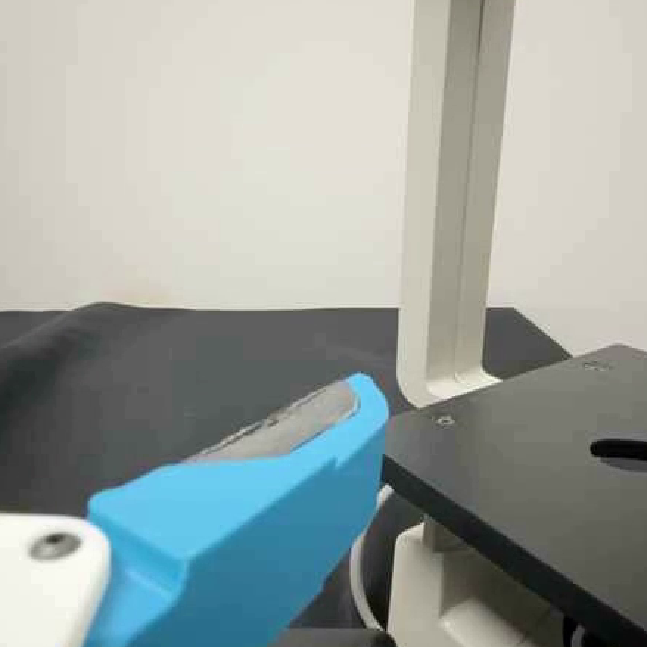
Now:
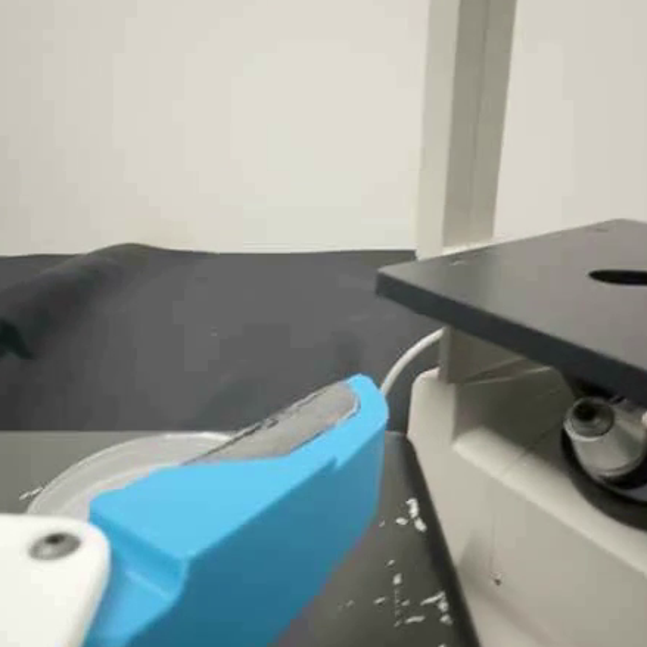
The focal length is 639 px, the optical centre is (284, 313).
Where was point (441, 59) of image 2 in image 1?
[426, 194]
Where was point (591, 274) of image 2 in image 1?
[592, 448]
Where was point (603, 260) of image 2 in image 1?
[603, 419]
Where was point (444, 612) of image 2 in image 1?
out of view
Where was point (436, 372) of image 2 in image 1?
[421, 532]
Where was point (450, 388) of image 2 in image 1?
[436, 556]
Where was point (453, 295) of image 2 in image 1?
[442, 489]
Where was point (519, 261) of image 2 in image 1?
[512, 420]
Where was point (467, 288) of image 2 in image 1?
[458, 472]
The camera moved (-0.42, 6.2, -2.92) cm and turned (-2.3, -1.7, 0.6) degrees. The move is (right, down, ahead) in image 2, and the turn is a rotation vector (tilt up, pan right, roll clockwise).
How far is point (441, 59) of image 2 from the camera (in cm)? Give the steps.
In image 1: (426, 194)
Lens distortion: small
Without the rotation = (426, 194) rotated by (2.3, 1.7, -0.6) degrees = (446, 165)
Parallax in y = 165 − 59 = 106 px
Pixels from centre = 165 − 313 = -148 px
Depth = (focal length × move down − pixels from centre × move ahead) ÷ parallax = (639 × 6.2 − (-148) × (-2.92)) ÷ 106 = (3961.8 − 432.16) ÷ 106 = 3529.64 ÷ 106 = 33.3 cm
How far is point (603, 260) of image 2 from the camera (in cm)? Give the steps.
In image 1: (603, 419)
Lens distortion: small
Without the rotation = (603, 419) rotated by (2.3, 1.7, -0.6) degrees = (626, 391)
Parallax in y = 391 − 260 = 131 px
Pixels from centre = 391 − 313 = 78 px
Depth = (focal length × move down − pixels from centre × move ahead) ÷ parallax = (639 × 6.2 − 78 × (-2.92)) ÷ 131 = (3961.8 − (-227.76)) ÷ 131 = 4189.56 ÷ 131 = 32.0 cm
